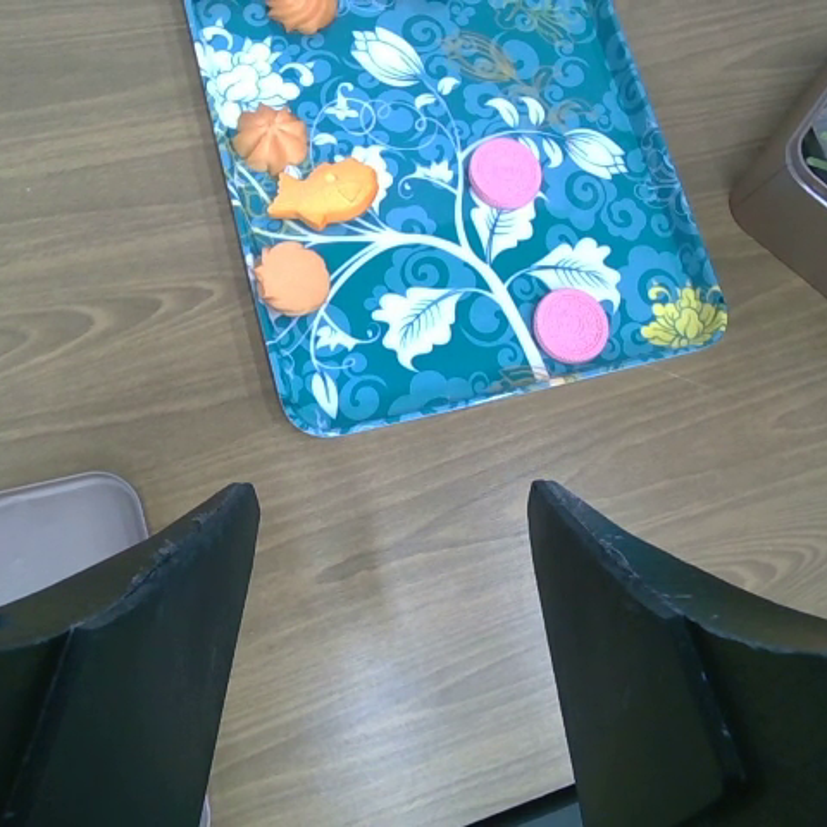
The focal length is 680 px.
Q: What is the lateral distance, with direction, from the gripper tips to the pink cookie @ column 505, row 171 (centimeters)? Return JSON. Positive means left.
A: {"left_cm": -6.6}
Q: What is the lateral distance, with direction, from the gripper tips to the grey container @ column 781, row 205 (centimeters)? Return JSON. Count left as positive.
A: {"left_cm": -23.0}
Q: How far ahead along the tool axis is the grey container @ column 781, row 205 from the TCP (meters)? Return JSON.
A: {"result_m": 0.266}
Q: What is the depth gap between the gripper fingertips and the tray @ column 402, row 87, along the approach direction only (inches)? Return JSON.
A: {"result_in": 13.0}
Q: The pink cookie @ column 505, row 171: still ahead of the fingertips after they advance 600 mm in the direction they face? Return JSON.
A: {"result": false}
